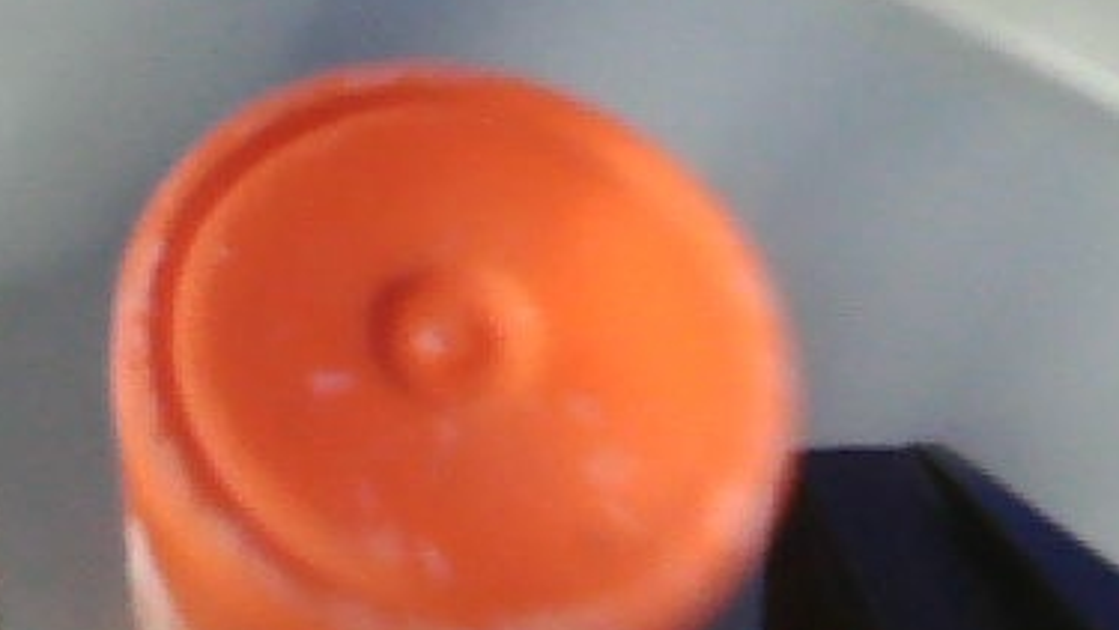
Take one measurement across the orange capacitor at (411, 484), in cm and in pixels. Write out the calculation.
Real size: about 4.5 cm
Edge pixels: (128, 507), (785, 455)
Apparent size = sqrt((785 - 128)^2 + (507 - 455)^2) = 659 px
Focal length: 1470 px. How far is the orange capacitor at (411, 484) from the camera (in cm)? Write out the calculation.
Distance = focal length * real size / apparent size = 1470 * 4.5 / 659 = 10.0 cm
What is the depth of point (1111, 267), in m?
0.20
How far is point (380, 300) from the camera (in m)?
0.11
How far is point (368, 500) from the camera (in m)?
0.10
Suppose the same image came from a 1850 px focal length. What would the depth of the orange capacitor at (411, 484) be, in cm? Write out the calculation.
Distance = focal length * real size / apparent size = 1850 * 4.5 / 659 = 12.6 cm
